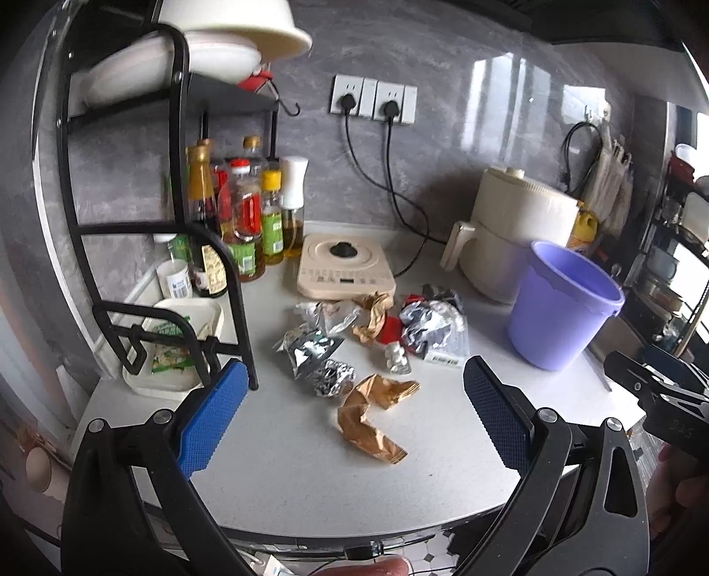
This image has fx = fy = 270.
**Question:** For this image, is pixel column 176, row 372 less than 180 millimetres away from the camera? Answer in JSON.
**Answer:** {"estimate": false}

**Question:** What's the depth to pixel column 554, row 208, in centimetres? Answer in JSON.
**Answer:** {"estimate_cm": 38.7}

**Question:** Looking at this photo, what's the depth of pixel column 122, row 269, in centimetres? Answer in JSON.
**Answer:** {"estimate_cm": 28.4}

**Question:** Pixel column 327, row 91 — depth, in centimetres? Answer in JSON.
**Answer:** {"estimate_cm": 45.4}

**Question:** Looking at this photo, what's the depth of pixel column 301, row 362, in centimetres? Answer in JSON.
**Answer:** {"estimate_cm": 30.9}

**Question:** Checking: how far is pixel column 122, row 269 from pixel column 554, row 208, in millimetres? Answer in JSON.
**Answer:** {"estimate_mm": 714}

